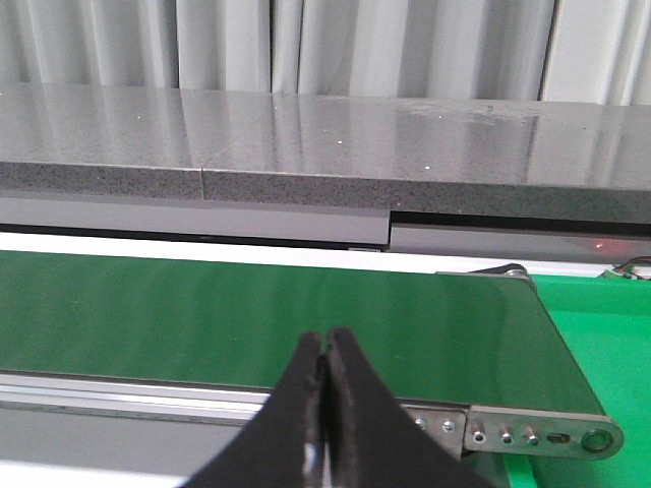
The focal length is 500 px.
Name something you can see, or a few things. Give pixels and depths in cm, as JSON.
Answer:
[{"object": "belt", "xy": [255, 316], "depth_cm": 35.2}]

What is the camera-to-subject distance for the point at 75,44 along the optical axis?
118.4 centimetres

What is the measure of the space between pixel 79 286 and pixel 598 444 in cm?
35.9

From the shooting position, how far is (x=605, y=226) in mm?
581

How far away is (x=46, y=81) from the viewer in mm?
1171

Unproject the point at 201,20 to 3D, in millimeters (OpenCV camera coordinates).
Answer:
(-261, -460, 1098)

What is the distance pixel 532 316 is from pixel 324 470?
1.001 feet

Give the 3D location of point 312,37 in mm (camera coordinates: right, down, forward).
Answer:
(-20, -412, 1063)

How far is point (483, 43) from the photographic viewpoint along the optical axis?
1052 millimetres

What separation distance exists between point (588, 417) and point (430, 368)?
86 millimetres

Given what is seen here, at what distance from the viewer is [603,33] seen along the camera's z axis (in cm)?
102.8

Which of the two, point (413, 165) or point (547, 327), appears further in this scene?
point (413, 165)

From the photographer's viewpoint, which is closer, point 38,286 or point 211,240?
point 38,286

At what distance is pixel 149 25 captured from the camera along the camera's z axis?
110.2 centimetres

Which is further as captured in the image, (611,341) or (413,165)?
(413,165)

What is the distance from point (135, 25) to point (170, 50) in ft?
0.318

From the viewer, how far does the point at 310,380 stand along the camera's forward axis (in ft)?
0.291

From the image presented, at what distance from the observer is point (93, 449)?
1.064ft
